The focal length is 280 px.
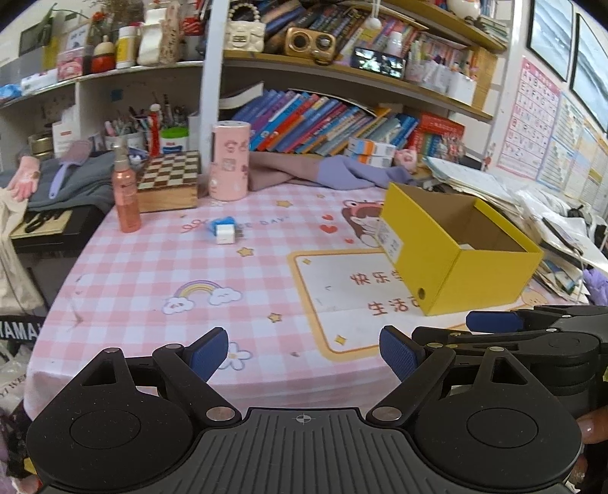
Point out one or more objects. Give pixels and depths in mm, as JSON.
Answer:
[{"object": "pink tablecloth", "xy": [152, 274], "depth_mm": 373}, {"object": "small blue-and-white block", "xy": [224, 231], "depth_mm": 446}]

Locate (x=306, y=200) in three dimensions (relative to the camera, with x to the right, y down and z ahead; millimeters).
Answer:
(3, -142, 646)

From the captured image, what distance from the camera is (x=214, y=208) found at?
22.05 inches

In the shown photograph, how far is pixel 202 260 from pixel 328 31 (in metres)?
0.719

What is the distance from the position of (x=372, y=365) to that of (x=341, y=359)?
3.7 centimetres

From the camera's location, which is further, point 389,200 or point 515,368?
point 389,200

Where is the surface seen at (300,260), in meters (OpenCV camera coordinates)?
(-0.009, -0.003, 0.454)

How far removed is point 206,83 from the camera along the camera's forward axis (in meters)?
0.565

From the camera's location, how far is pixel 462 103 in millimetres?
730

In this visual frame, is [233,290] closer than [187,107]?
Yes

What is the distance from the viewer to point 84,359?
238mm

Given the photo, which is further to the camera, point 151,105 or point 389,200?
point 151,105

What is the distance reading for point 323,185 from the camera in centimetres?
72.4

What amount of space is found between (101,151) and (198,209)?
1.339ft

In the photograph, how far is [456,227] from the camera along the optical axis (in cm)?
57.4

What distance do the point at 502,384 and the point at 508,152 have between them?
67.96 inches

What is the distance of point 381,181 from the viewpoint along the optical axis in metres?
0.807

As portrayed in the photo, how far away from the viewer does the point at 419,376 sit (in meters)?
0.075
